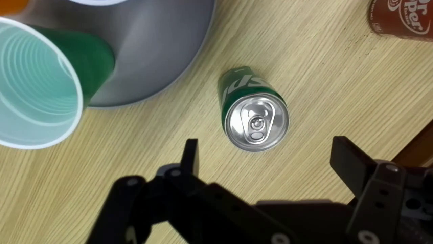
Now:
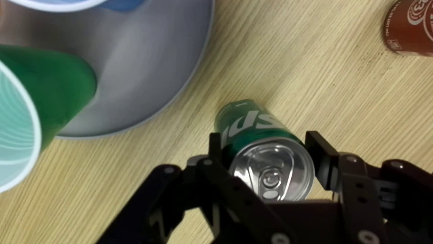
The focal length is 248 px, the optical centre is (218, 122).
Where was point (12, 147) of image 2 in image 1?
[54, 112]
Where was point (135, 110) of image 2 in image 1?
[148, 85]
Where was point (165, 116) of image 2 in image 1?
[174, 90]
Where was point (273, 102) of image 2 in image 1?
[269, 78]
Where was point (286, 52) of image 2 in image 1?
[281, 33]
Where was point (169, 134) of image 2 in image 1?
[177, 105]
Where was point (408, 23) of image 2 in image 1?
[388, 9]
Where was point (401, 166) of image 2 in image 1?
on the gripper
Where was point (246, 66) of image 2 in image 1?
[246, 46]
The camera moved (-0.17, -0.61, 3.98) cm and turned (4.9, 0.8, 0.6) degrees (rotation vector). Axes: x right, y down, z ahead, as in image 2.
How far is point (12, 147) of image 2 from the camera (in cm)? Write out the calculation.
Same point in image 1: (54, 112)
Lens distortion: small
With the camera's turn undone = (54, 112) rotated by (-4.9, -0.8, -0.6) degrees = (49, 135)
Disparity in x = 49 − 12 = 37 px
Pixels from centre = 49 − 218 = -169 px
Depth = (focal length × move right − pixels from centre × move ahead) ÷ disparity = (248 × (-0.17) − (-169) × 3.98) ÷ 37 = (-42.16 − (-672.62)) ÷ 37 = 630.46 ÷ 37 = 17.0 cm
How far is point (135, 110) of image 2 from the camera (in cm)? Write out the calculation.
Same point in image 1: (148, 85)
Lens distortion: small
With the camera's turn undone = (148, 85) rotated by (-4.9, -0.8, -0.6) degrees = (145, 107)
Disparity in x = 145 − 135 = 10 px
Pixels from centre = 145 − 218 = -73 px
Depth = (focal length × move right − pixels from centre × move ahead) ÷ disparity = (248 × (-0.17) − (-73) × 3.98) ÷ 10 = (-42.16 − (-290.54)) ÷ 10 = 248.38 ÷ 10 = 24.8 cm
